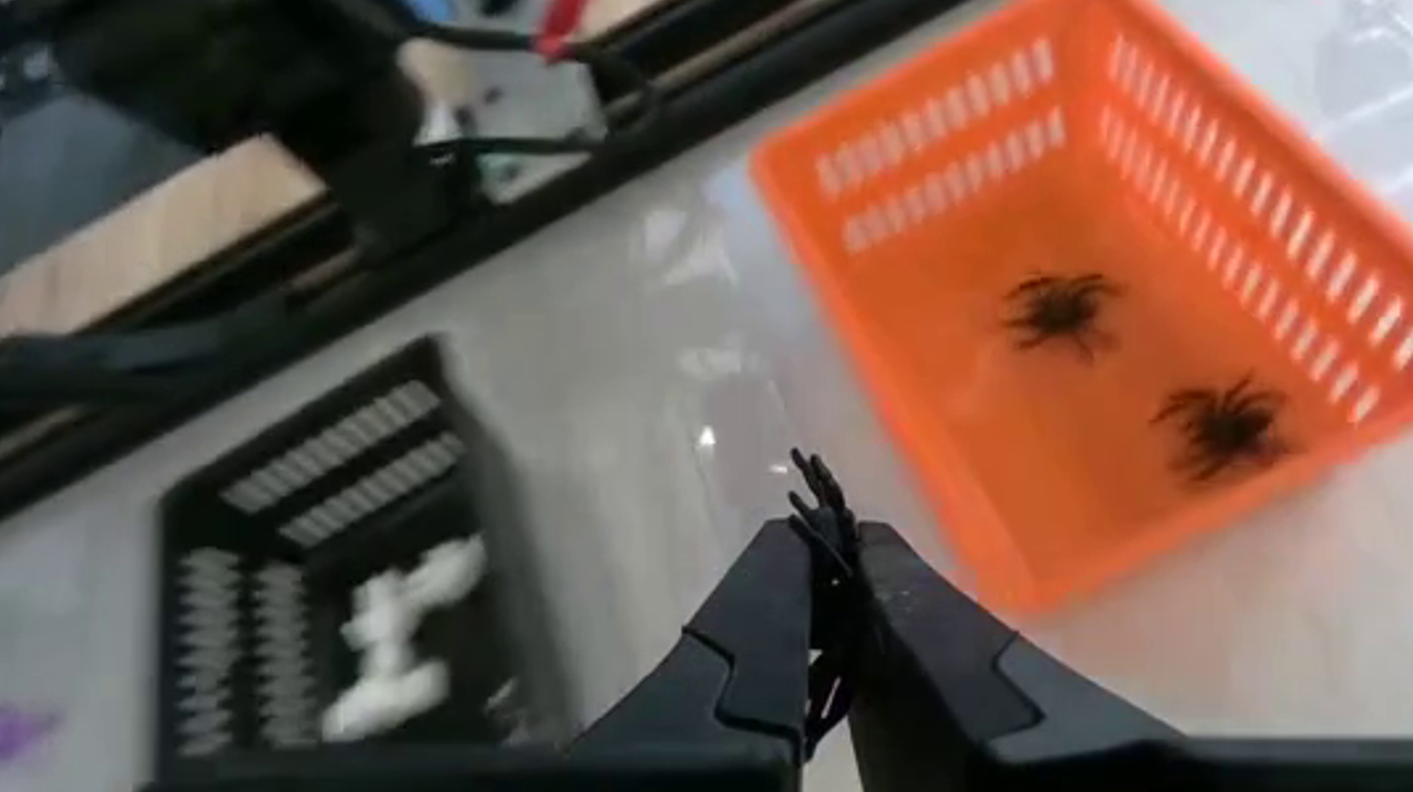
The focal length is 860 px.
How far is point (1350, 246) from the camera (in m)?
0.18
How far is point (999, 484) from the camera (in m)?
0.23
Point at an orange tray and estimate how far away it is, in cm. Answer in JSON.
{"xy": [1163, 328], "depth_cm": 23.6}
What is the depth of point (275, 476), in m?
0.28
